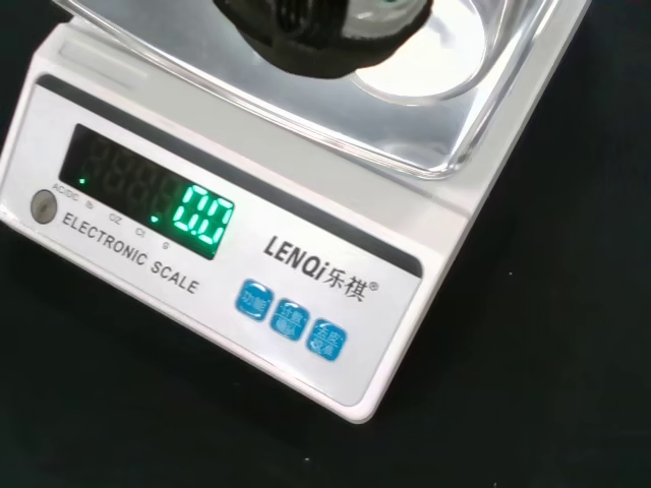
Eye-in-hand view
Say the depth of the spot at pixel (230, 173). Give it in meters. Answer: 0.240 meters
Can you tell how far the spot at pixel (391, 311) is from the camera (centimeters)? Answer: 22.6 centimeters
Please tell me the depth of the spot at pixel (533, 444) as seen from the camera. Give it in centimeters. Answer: 25.0 centimeters
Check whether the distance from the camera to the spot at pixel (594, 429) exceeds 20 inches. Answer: no
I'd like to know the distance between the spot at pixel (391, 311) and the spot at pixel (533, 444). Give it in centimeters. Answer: 8.4 centimeters
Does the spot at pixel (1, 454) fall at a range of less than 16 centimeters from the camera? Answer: no
